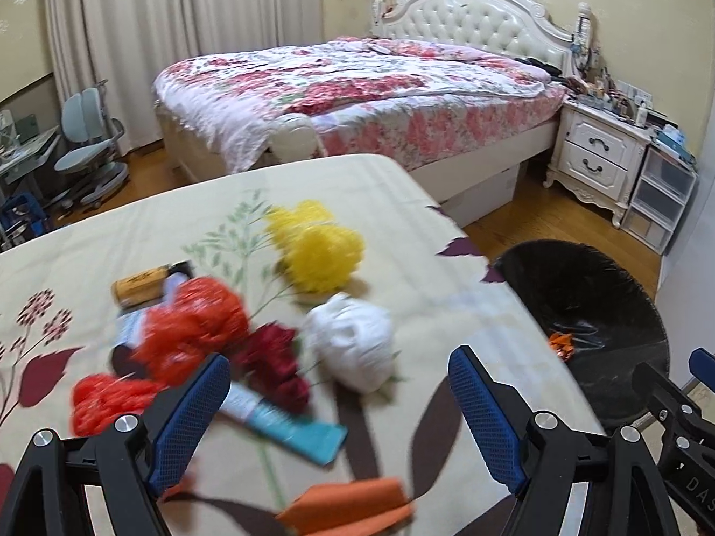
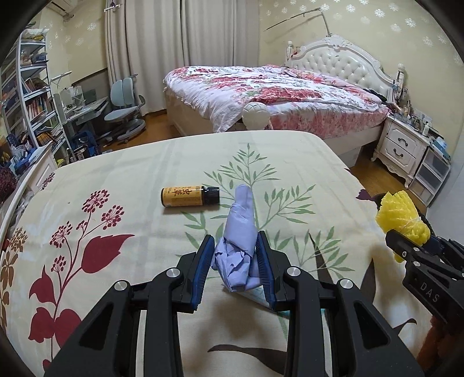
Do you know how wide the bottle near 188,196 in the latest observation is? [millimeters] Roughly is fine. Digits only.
23

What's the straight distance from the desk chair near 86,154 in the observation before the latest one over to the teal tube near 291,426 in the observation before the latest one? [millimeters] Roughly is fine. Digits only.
2331

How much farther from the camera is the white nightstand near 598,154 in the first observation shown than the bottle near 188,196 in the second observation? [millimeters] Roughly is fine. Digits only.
1044

